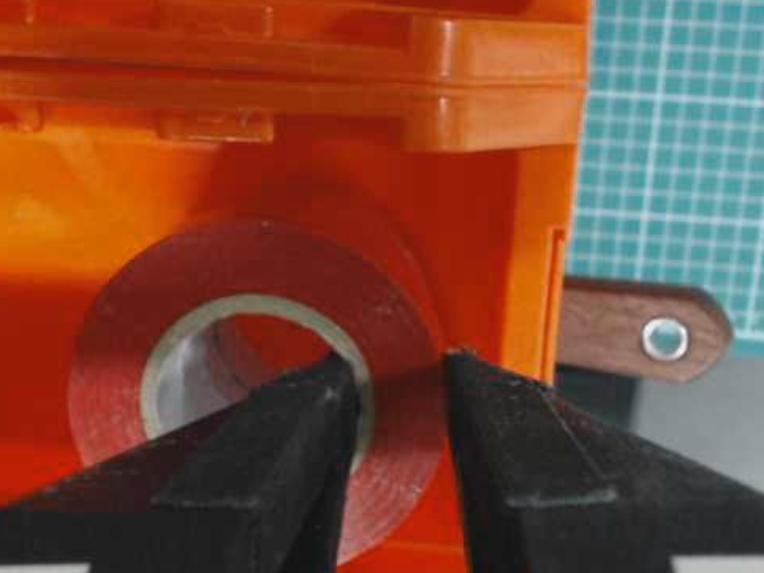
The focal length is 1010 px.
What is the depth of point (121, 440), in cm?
15.6
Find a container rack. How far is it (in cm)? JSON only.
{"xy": [298, 98], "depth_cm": 14.3}
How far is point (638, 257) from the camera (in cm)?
43.7
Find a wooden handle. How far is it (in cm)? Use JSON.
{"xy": [644, 328], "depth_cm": 25.9}
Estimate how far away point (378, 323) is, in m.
0.150
